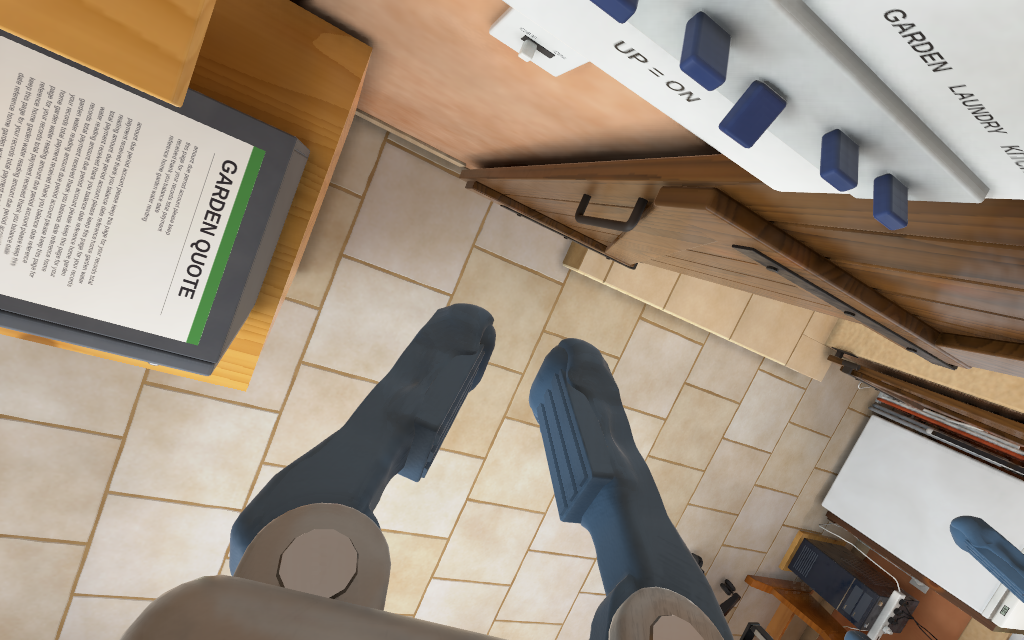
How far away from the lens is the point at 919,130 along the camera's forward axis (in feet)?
0.62

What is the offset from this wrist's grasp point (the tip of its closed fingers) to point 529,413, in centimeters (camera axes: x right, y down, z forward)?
(7.1, 37.0, 178.0)

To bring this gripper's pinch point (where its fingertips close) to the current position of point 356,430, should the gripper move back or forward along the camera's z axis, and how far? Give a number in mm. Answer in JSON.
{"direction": "back", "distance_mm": 44}

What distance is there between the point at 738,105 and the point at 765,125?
0.051 ft

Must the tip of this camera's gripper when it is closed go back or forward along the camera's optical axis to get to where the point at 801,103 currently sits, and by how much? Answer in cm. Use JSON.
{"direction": "forward", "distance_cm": 7.7}

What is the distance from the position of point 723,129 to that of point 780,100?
2.4 cm

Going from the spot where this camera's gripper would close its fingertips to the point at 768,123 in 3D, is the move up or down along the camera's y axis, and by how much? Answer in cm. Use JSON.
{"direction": "up", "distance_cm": 9.5}

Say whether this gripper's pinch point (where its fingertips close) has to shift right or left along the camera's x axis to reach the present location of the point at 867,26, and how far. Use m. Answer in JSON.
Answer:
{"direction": "right", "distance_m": 0.116}

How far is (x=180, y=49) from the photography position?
0.27 meters

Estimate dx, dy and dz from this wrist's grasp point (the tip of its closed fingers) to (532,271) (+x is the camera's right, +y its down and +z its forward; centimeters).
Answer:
(7.5, -18.9, 161.3)

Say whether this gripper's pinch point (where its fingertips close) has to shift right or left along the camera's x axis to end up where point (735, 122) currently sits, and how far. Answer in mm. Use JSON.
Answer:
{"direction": "right", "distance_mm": 95}

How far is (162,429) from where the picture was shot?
1.46 metres

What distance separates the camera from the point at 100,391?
137.6cm

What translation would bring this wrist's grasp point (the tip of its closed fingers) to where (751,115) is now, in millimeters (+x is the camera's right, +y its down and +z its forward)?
(102, -97, 78)

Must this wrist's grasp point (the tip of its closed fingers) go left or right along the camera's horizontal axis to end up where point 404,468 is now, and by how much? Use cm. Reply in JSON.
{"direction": "left", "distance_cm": 2.1}

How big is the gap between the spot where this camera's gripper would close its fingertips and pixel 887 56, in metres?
0.17

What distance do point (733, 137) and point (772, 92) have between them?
0.02m

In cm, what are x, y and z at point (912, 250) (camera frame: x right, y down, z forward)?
(34.5, -6.0, 40.3)

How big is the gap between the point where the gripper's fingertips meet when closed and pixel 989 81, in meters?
0.18

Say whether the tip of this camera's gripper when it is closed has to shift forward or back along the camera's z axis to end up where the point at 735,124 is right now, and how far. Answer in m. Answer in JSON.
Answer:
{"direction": "forward", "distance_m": 0.079}
